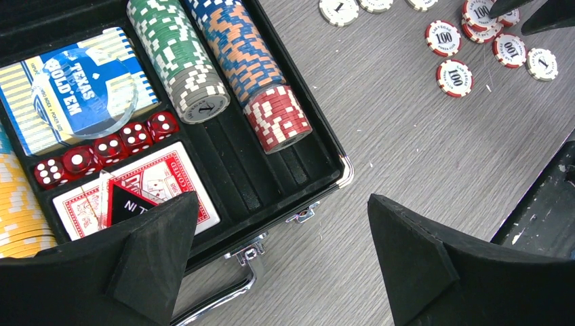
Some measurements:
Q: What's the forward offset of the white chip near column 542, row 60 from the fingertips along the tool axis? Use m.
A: approximately 0.205 meters
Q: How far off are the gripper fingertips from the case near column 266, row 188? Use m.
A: approximately 0.081 meters
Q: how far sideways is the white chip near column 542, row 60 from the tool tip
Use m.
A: right: 0.280 meters
